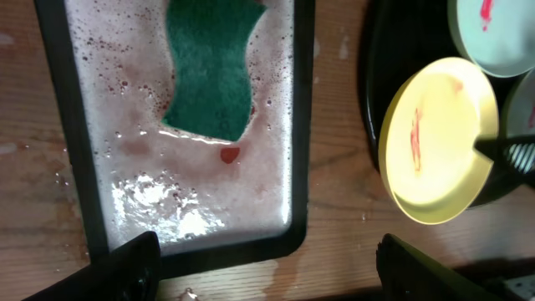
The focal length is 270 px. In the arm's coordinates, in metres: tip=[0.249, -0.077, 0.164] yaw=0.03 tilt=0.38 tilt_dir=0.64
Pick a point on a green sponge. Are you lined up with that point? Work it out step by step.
Green sponge: pixel (211, 24)
Where the gripper would land: (212, 145)
Offset right in the picture ≈ 0.000 m
Offset up in the picture ≈ 0.098 m
Picture right, in the arm's axes = (cos(yaw), sin(yaw)) = (cos(0.03), sin(0.03)) = (1.000, 0.030)
Picture up, in the arm's axes = (-sin(yaw), cos(yaw)) = (-0.030, 1.000)
Move = offset right · picture right + offset up · picture up = 0.000 · (1.000, 0.030) + 0.098 · (-0.030, 1.000) = (-0.003, 0.098) m
Target = tip + move = (0.249, -0.077) + (-0.003, 0.098) = (0.246, 0.021) m
Distance to move = √((-0.003)² + 0.098²) = 0.098 m
Lined up (within 0.02 m)? 0.098 ≥ 0.02, so no
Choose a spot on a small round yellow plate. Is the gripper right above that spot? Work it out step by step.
Small round yellow plate: pixel (440, 116)
Where the gripper would land: (212, 145)
Offset right in the picture ≈ 0.270 m
Offset up in the picture ≈ 0.020 m
Picture right, in the arm's axes = (cos(yaw), sin(yaw)) = (cos(0.03), sin(0.03)) = (1.000, 0.030)
Picture up, in the arm's axes = (-sin(yaw), cos(yaw)) = (-0.030, 1.000)
Move = offset right · picture right + offset up · picture up = 0.270 · (1.000, 0.030) + 0.020 · (-0.030, 1.000) = (0.269, 0.028) m
Target = tip + move = (0.249, -0.077) + (0.269, 0.028) = (0.518, -0.049) m
Distance to move = √(0.269² + 0.028²) = 0.270 m
Lined up (within 0.02 m)? 0.270 ≥ 0.02, so no
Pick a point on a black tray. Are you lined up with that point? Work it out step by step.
Black tray: pixel (190, 262)
Where the gripper would land: (212, 145)
Offset right in the picture ≈ -0.027 m
Offset up in the picture ≈ -0.110 m
Picture right, in the arm's axes = (cos(yaw), sin(yaw)) = (cos(0.03), sin(0.03)) = (1.000, 0.030)
Picture up, in the arm's axes = (-sin(yaw), cos(yaw)) = (-0.030, 1.000)
Move = offset right · picture right + offset up · picture up = -0.027 · (1.000, 0.030) + (-0.110) · (-0.030, 1.000) = (-0.024, -0.111) m
Target = tip + move = (0.249, -0.077) + (-0.024, -0.111) = (0.225, -0.188) m
Distance to move = √((-0.024)² + (-0.111)²) = 0.114 m
Lined up (within 0.02 m)? 0.114 ≥ 0.02, so no
